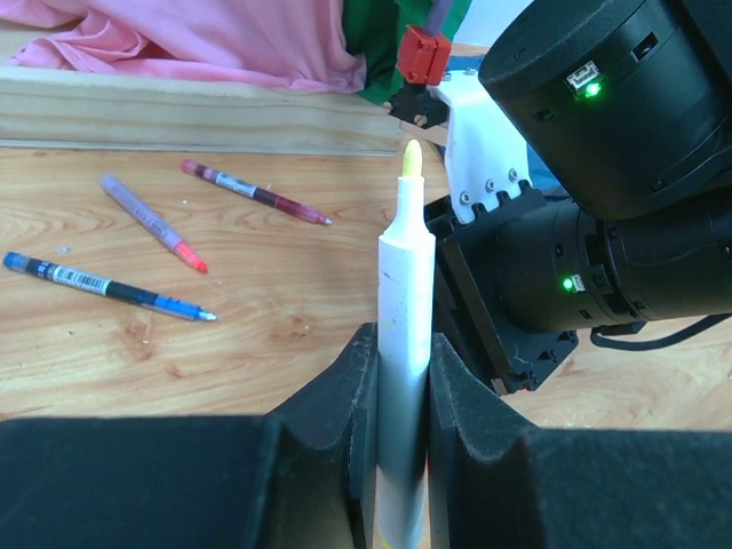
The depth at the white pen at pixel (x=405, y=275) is 10.4 centimeters.
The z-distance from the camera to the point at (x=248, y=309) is 31.9 centimeters.
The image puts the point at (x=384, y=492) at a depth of 11.8 centimeters.
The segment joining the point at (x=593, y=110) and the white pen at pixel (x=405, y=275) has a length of 6.8 centimeters.
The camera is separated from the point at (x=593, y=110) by 12.2 centimeters.
